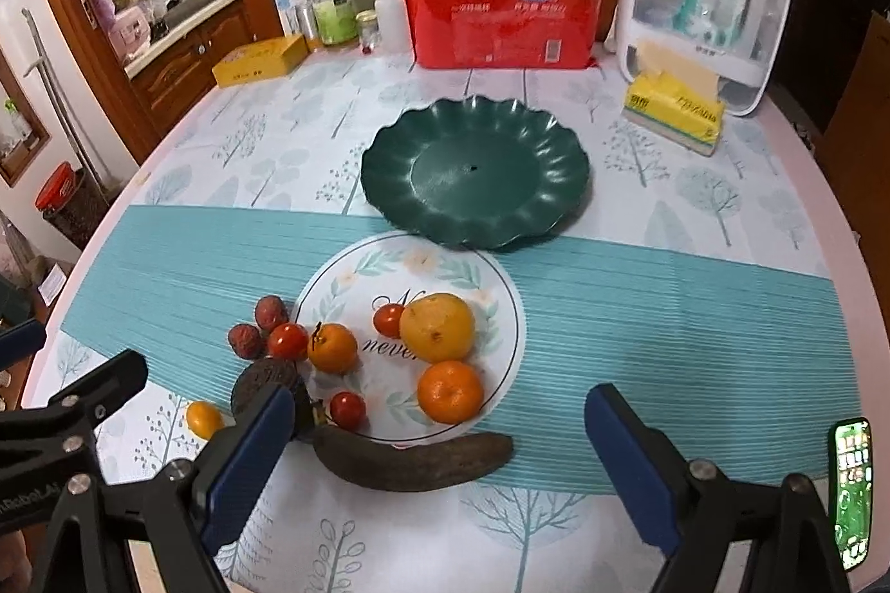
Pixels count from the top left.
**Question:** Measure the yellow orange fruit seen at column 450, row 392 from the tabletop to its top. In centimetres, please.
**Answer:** 3.5 cm.

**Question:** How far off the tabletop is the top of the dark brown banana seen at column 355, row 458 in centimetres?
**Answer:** 3.0 cm.

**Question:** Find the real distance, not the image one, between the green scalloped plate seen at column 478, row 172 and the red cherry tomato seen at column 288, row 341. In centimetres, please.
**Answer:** 25.4 cm.

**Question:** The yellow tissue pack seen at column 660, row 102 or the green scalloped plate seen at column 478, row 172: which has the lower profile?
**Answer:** The green scalloped plate.

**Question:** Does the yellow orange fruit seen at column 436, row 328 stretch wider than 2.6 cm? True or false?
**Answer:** True.

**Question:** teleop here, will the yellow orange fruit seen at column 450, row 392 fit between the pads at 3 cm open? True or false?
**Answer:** False.

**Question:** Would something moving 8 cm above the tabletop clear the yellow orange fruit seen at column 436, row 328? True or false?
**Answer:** True.

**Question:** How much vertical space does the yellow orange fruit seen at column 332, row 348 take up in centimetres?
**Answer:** 3.4 cm.

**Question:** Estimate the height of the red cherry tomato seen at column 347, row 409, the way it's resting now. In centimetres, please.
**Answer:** 2.1 cm.

